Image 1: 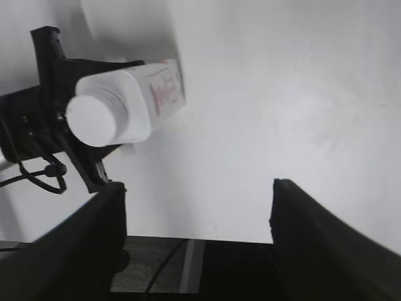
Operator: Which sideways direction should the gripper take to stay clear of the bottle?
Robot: Right
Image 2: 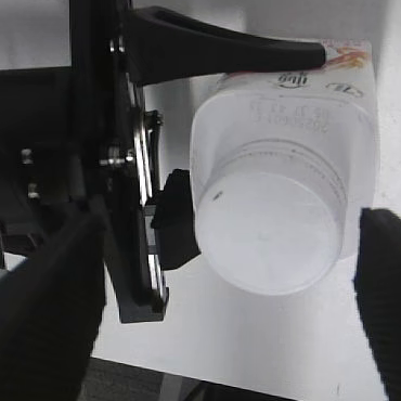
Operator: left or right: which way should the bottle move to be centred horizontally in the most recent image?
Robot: Left
